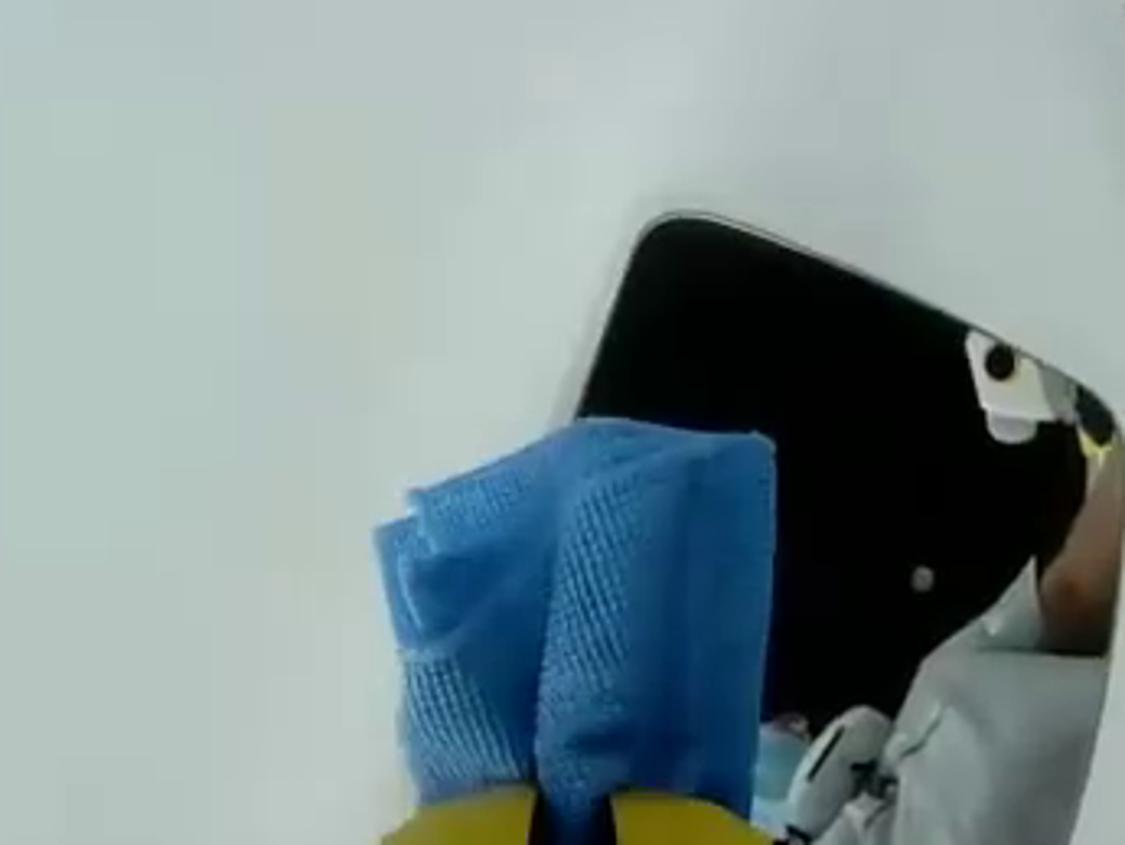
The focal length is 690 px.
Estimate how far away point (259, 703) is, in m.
0.14
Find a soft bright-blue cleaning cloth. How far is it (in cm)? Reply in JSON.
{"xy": [578, 585], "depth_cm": 11.5}
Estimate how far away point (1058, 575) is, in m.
0.15
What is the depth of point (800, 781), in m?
0.14
